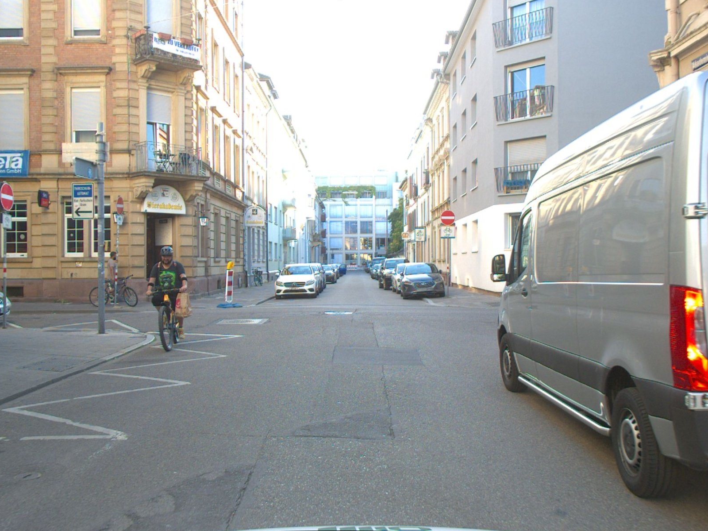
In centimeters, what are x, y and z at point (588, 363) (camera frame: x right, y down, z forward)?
(190, 76, 587)

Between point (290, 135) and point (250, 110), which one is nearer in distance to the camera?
point (250, 110)

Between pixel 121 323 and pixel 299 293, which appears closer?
pixel 121 323

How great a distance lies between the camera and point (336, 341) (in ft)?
42.3

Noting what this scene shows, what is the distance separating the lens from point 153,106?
26750 millimetres

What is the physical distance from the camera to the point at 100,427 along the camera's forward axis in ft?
21.3

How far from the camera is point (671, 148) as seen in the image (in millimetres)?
4434

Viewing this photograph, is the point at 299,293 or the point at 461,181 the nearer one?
the point at 299,293

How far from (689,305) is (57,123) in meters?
25.7

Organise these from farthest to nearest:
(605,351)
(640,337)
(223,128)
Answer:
1. (223,128)
2. (605,351)
3. (640,337)

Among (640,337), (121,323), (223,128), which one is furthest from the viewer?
(223,128)

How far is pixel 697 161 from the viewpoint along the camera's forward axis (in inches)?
161

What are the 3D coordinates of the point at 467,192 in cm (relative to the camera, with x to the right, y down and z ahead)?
(545, -332, 3437)

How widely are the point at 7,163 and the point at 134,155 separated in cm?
467

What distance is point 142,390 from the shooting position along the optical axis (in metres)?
8.34

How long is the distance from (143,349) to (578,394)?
8569mm

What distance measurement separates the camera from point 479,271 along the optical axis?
3113 cm

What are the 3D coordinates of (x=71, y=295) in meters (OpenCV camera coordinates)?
(-10.28, 1.03, 25.82)

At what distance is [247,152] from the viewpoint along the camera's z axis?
41.5 meters

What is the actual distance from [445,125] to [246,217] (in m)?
13.1

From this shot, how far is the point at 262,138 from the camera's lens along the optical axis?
4994 centimetres

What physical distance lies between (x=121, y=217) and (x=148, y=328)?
8813 millimetres

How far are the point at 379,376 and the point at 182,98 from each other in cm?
2069
